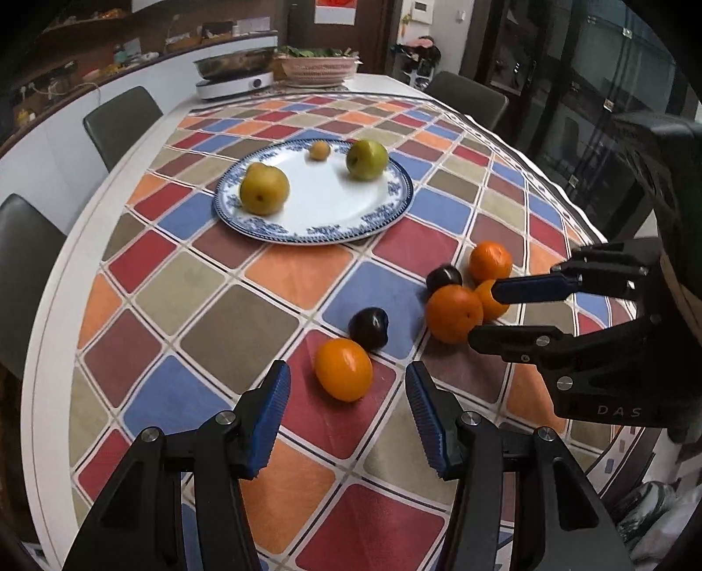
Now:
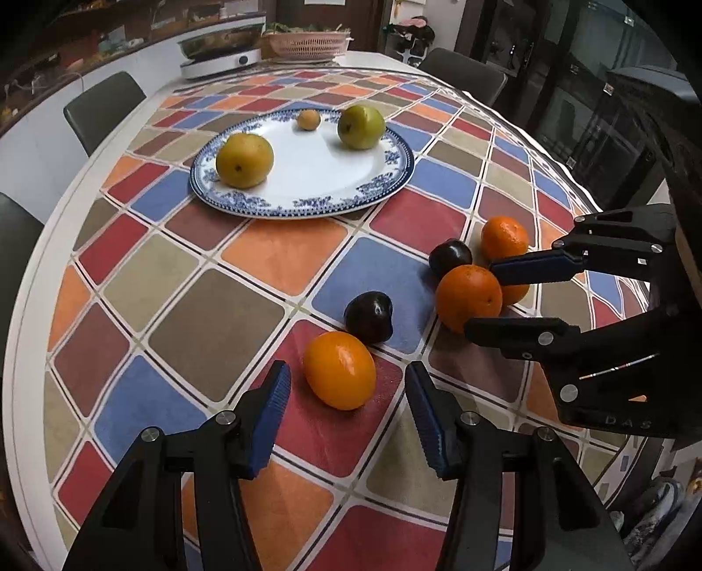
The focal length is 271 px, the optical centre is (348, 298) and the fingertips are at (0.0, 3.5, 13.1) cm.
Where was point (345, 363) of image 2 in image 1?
[348, 363]
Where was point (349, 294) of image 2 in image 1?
[353, 309]
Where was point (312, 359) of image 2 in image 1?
[321, 359]
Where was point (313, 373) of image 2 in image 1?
[321, 370]
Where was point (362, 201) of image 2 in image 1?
[366, 230]
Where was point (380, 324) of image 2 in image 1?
[377, 334]
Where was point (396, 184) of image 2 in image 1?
[397, 214]
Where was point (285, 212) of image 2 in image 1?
[300, 239]
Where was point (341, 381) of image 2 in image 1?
[344, 377]
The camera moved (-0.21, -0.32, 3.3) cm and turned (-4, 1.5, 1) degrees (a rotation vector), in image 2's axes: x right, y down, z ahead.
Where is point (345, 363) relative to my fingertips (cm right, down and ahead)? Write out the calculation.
Same point in image 1: (348, 363)
Lens distortion: small
Corrected for the turn = (348, 363) rotated by (4, -1.5, -1) degrees = (342, 343)
Disparity in y = 343 - 363 = -20 px
Pixels from centre = 343 - 298 = 45 px
Depth = (focal length · move down - pixels from centre · move ahead) / disparity = (271 · (-0.32) - 45 · 3.3) / (-20) = (-86.72 - 148.5) / (-20) = -235.22 / (-20) = 11.8 cm
Right of the camera = (x - centre x) · depth / focal length = (345 - 348) · 11.8 / 271 = -0.1 cm
Down from the camera = (y - centre y) · depth / focal length = (363 - 298) · 11.8 / 271 = 2.8 cm
From the fingertips = (right, down, depth) - fingertips = (-0.1, 2.8, 11.8) - (0.0, 3.5, 13.1) = (-0.1, -0.7, -1.3) cm
Between the fingers? yes
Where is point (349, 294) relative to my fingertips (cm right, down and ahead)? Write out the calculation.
Same point in image 1: (353, 309)
Lens distortion: small
Corrected for the turn = (353, 309) rotated by (4, -1.5, -1) degrees = (346, 290)
Disparity in y = 290 - 294 = -4 px, too small to triangulate
Depth ≈ 16.6 cm
Right of the camera = (x - centre x) · depth / focal length = (349 - 348) · 16.6 / 271 = 0.1 cm
Down from the camera = (y - centre y) · depth / focal length = (294 - 298) · 16.6 / 271 = -0.2 cm
From the fingertips = (right, down, depth) - fingertips = (0.1, -0.2, 16.6) - (0.0, 3.5, 13.1) = (0.1, -3.7, 3.5) cm
Between the fingers? no
